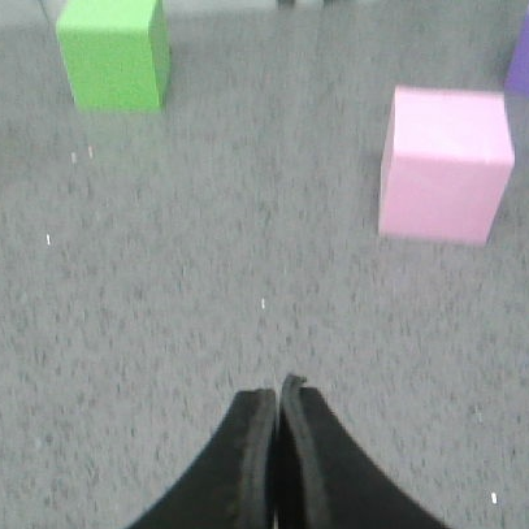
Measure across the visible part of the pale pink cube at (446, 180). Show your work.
True span ≈ 8.4 cm
Opposite edges: (441, 238), (454, 92)
Span in the image = √((454 − 441)² + (238 − 92)²) = 147 px
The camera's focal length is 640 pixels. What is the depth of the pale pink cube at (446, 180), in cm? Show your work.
Distance = focal length × true span ÷ span in the image = 640 × 8.4 ÷ 147 = 36.6 cm
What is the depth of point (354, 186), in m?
0.41
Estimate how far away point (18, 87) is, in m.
0.48
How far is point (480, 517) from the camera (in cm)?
26.9
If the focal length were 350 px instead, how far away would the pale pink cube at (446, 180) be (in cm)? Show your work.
Distance = focal length × true span ÷ span in the image = 350 × 8.4 ÷ 147 = 20.0 cm
